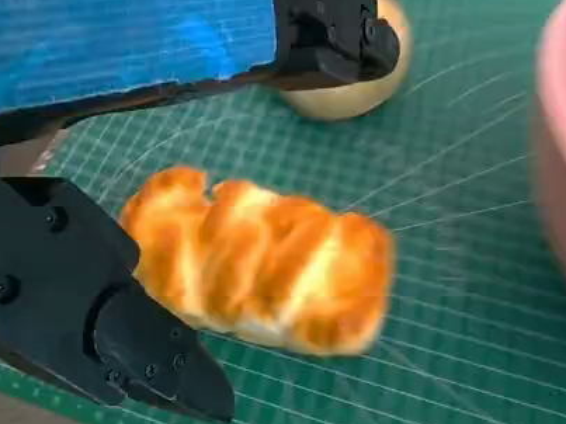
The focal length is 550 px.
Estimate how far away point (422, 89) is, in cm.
29.7
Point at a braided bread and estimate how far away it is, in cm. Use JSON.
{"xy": [259, 261], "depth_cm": 19.5}
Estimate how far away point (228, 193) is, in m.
0.21
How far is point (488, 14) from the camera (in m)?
0.33
